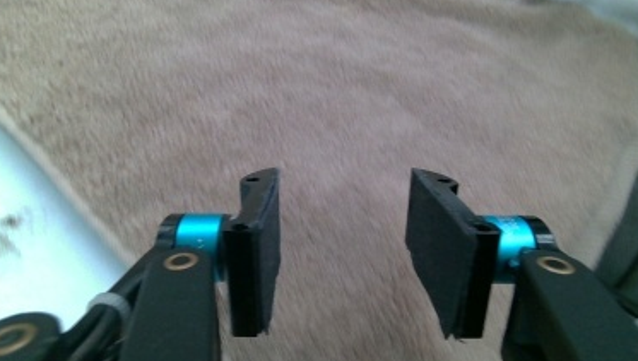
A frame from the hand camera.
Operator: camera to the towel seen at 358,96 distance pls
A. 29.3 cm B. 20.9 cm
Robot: B.
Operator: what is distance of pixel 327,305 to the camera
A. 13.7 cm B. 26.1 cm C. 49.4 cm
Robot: A.
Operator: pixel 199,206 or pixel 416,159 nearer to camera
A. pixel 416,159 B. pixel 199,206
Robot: B.
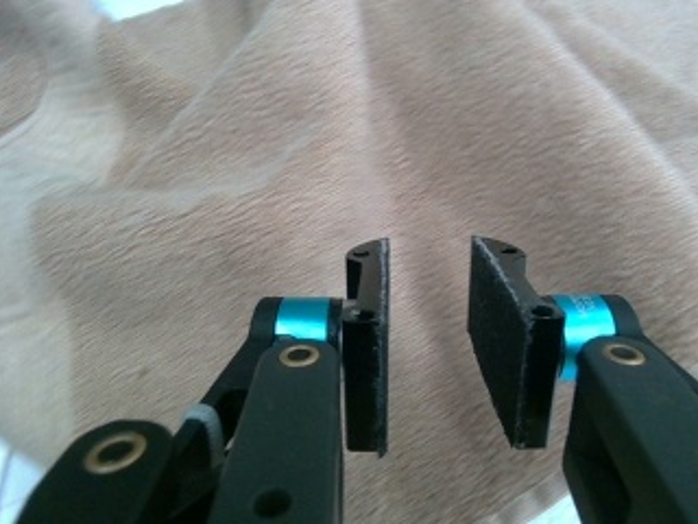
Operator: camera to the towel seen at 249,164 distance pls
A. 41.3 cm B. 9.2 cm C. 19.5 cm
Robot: C.
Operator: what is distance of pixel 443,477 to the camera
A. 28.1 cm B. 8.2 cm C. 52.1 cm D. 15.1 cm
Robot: D.
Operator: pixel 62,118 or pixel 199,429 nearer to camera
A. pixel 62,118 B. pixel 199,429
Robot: B.
